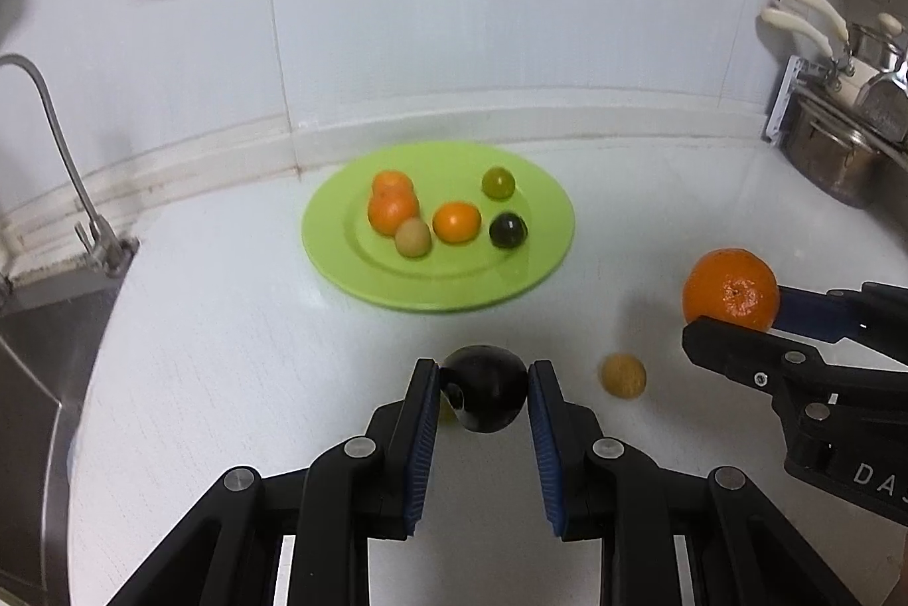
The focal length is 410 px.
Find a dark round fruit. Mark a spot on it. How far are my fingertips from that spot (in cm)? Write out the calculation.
Where the fingertips would meet: at (482, 374), depth ≈ 13.1 cm
Dark round fruit: at (482, 379), depth ≈ 11.2 cm
Forward = object depth − fingertip depth = 11.2 − 13.1 = -1.9 cm
Right of the fingertips ≈ 0.0 cm
Down from the fingertips ≈ -0.3 cm
Total distance = √(forward² + right² + down²) = √((-1.9)² + 0.0² + (-0.3)²) = 1.9 cm
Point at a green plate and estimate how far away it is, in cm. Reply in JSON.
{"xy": [474, 274], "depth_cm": 28.6}
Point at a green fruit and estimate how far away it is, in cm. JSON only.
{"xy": [496, 184], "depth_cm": 34.8}
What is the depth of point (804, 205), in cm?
42.2
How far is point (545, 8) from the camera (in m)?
0.368
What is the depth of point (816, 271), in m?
0.324
